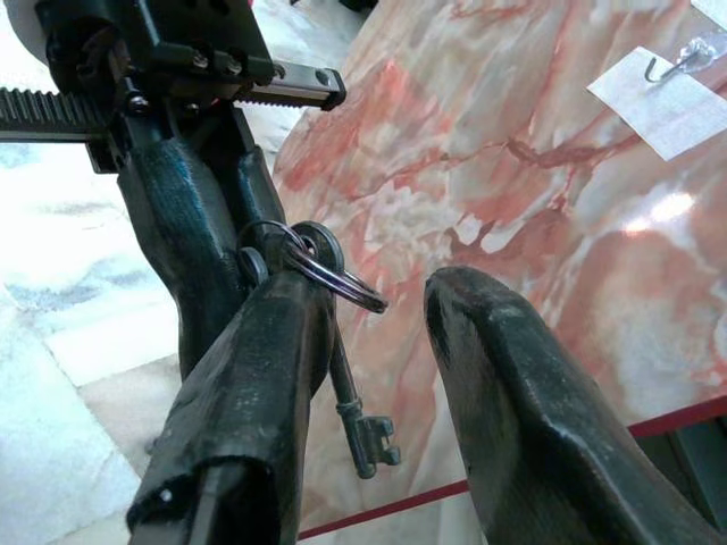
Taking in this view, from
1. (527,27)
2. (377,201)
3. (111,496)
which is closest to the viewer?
(527,27)

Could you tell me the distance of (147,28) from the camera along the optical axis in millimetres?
106

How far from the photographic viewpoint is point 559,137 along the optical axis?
300mm

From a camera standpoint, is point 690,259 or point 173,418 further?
point 690,259

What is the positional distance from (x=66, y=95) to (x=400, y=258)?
31.6cm

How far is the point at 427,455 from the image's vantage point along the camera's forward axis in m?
0.288

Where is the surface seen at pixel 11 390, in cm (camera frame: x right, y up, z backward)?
(-58.2, -21.0, -74.5)

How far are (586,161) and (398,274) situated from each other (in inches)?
7.12

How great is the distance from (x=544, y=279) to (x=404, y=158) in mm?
256

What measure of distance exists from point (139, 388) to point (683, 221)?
897mm

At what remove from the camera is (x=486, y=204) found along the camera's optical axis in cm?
33.6

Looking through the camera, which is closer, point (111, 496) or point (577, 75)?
point (577, 75)

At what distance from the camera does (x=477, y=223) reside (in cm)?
33.7

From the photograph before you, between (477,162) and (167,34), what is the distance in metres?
0.296

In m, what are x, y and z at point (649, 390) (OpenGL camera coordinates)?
(0.125, -0.055, -0.194)

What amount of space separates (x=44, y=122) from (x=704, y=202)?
25.5 centimetres

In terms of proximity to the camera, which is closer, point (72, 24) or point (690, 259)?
point (72, 24)

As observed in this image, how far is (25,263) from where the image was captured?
86.5cm

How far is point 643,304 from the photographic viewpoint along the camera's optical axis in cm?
21.1

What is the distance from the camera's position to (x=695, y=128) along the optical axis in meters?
0.223

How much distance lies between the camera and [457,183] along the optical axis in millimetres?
380

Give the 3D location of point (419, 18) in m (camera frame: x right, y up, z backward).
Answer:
(0.079, 0.335, -0.614)

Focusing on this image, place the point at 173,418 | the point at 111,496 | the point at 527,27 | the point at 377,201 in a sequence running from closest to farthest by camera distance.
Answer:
1. the point at 173,418
2. the point at 527,27
3. the point at 377,201
4. the point at 111,496
